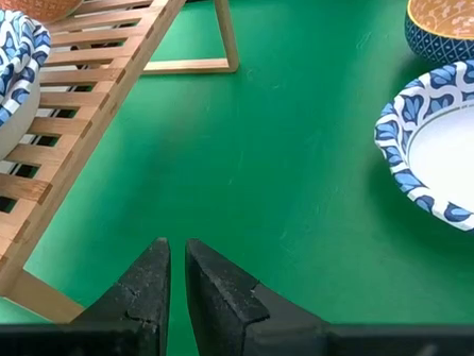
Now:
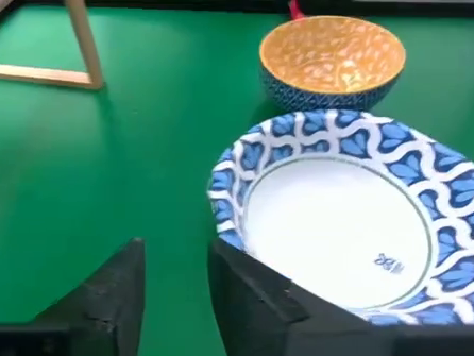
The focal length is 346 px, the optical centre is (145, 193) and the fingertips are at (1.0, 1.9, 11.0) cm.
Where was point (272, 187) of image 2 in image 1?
[432, 135]
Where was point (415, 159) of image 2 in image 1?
out of view
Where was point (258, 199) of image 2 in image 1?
[420, 146]
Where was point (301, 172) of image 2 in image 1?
[462, 119]
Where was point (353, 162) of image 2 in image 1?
out of view
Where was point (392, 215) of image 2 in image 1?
out of view
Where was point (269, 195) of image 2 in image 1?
[430, 142]
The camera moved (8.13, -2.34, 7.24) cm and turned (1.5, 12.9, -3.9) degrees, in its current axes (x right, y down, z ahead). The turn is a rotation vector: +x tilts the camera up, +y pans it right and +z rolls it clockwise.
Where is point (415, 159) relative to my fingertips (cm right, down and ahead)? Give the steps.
In image 1: out of view, so can't triangulate
Estimated depth ≈ 25.6 cm
Right of the camera ≈ 20.3 cm
Down from the camera ≈ -2.5 cm
From the fingertips = (right, down, depth) - fingertips = (20.3, -2.5, 25.6) - (1.0, 1.9, 11.0) = (19.3, -4.4, 14.6) cm
Between the fingers? no
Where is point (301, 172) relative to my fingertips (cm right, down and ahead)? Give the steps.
In image 1: (462, 119)
Lens distortion: too large to triangulate
Estimated depth ≈ 29.1 cm
Right of the camera = (x - centre x) · depth / focal length = (301 - 145) · 29.1 / 346 = 13.1 cm
Down from the camera = (y - centre y) · depth / focal length = (172 - 193) · 29.1 / 346 = -1.8 cm
From the fingertips = (right, down, depth) - fingertips = (13.1, -1.8, 29.1) - (1.0, 1.9, 11.0) = (12.1, -3.7, 18.1) cm
Between the fingers? no
